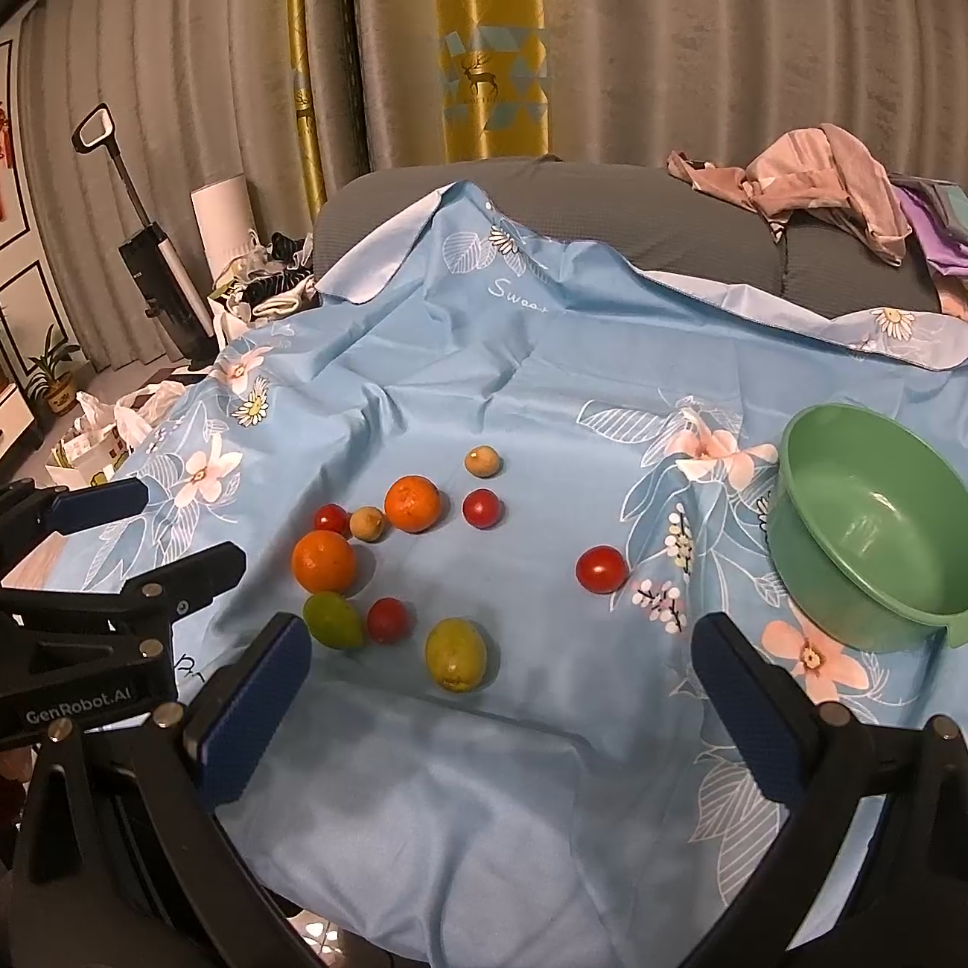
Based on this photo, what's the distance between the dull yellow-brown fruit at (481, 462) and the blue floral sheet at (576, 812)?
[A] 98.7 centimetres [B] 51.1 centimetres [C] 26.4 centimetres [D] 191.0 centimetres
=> C
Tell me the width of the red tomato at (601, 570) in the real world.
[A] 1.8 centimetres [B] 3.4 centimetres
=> B
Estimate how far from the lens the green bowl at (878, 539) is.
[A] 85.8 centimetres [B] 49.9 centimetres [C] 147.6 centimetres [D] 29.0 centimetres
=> D
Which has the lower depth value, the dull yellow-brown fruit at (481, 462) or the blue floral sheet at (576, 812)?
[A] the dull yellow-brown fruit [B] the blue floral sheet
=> B
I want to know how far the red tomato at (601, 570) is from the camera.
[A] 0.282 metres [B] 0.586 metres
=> A
